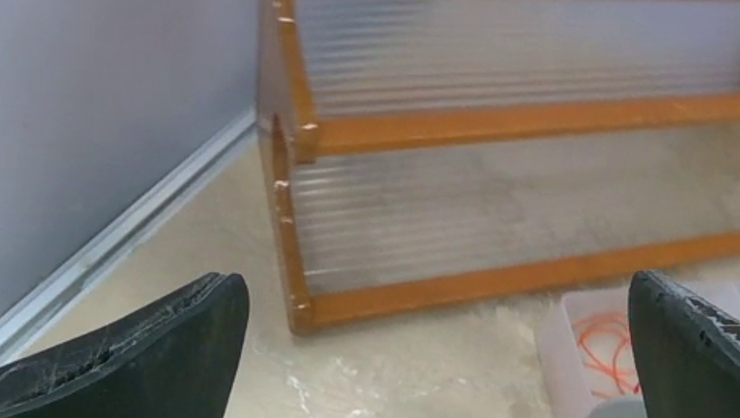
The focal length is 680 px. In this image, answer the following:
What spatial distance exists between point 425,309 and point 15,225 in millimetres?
266

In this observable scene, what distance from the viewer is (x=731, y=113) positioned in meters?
0.424

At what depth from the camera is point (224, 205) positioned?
0.521m

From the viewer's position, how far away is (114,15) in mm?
428

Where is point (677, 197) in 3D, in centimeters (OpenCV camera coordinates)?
(27.7, -1.0, 58.1)

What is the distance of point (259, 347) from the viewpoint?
18.36 inches

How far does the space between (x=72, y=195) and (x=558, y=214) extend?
361 mm

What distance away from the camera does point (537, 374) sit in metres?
0.479

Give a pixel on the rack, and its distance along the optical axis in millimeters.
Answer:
(564, 119), 398 millimeters

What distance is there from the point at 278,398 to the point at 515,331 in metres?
0.172

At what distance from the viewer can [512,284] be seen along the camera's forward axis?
0.487m

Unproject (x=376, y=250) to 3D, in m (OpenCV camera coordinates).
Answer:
(0.007, 0.031, 0.513)

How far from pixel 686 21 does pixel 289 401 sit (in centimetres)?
47.0

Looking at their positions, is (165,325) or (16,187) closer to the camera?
(165,325)

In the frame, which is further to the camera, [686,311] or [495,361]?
[495,361]

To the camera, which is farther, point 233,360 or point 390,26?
point 390,26

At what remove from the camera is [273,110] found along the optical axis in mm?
431

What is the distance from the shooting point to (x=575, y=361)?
1.419ft
